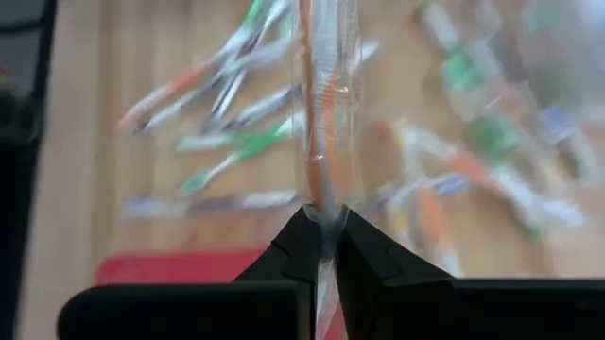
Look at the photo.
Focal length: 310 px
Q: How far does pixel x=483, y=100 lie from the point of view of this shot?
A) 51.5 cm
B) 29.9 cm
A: B)
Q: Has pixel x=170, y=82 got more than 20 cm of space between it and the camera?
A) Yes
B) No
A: A)
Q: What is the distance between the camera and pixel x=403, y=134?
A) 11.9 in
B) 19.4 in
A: A)
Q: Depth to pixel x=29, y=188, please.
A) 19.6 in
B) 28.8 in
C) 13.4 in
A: C)
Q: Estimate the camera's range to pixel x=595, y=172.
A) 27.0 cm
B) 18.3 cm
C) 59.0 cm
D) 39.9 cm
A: A)
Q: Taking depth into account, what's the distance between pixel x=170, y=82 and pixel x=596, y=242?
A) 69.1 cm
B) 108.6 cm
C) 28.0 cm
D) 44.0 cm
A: D)
